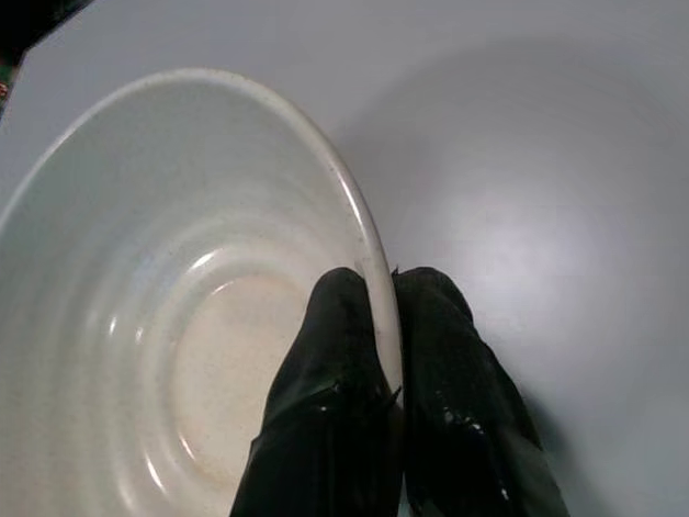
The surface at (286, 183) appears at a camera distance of 12.1 centimeters.
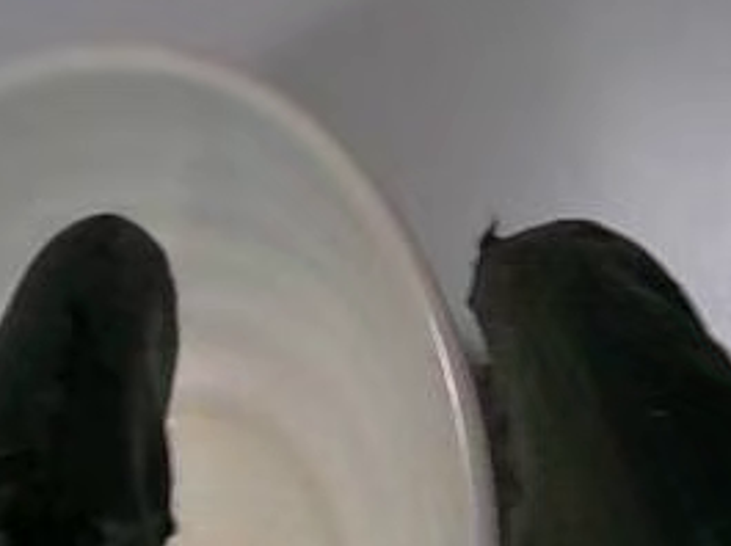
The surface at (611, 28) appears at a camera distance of 19.9 centimeters.
